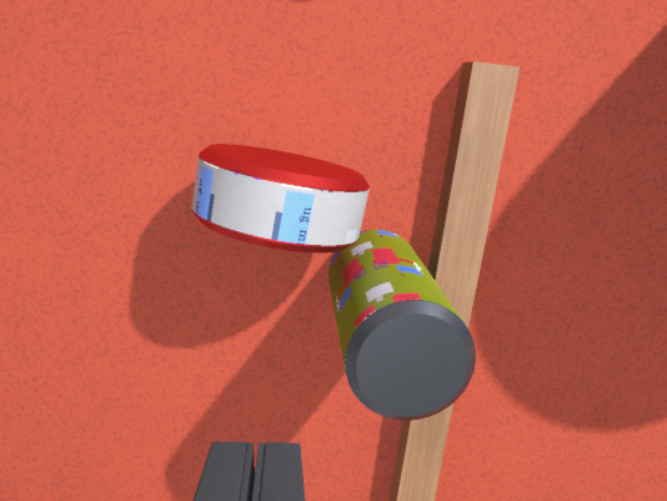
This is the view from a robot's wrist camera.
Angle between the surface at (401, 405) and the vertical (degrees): 90
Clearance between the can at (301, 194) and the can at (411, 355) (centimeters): 0.7
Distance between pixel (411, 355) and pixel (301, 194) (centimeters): 8.6
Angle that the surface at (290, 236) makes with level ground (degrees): 8
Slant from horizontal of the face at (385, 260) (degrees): 90
